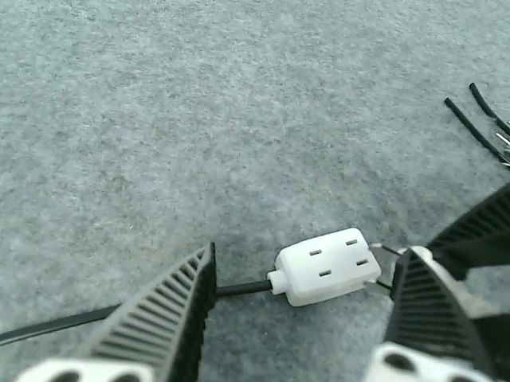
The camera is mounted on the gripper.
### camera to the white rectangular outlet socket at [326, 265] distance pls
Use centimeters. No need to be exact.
16 centimeters

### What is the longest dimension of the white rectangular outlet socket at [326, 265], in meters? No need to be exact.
0.05 meters

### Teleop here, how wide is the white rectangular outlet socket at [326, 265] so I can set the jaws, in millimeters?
28 millimeters

